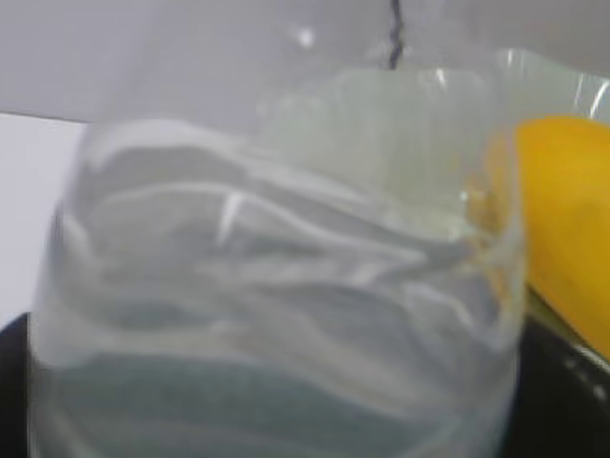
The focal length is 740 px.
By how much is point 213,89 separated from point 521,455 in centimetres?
25.0

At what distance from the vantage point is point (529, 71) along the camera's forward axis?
0.333m

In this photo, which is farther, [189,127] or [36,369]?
[189,127]

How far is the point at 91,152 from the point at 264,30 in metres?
0.096

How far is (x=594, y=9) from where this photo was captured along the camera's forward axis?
12.38 inches

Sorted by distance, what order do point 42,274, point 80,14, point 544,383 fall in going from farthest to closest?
point 80,14 > point 42,274 > point 544,383

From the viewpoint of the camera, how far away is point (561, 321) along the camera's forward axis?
0.851ft

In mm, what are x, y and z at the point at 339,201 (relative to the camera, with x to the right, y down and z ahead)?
(13, -11, 290)

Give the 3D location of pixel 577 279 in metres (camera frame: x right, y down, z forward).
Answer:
(0.085, 0.015, 0.243)

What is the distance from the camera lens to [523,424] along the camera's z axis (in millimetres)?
108

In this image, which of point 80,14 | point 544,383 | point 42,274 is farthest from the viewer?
point 80,14

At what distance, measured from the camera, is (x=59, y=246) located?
0.256 meters

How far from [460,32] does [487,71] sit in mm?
22

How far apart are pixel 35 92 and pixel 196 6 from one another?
0.089 m

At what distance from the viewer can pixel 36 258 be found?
0.251m

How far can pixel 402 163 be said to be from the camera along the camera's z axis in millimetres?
317

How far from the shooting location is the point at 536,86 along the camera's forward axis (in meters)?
0.330

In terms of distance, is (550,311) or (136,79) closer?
(550,311)

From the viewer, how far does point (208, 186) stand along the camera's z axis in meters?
0.281

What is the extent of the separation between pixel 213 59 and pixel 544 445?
263 millimetres

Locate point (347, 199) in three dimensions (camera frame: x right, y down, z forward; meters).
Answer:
(0.017, -0.012, 0.293)

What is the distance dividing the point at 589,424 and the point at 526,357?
0.054ft

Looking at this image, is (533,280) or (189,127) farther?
(189,127)
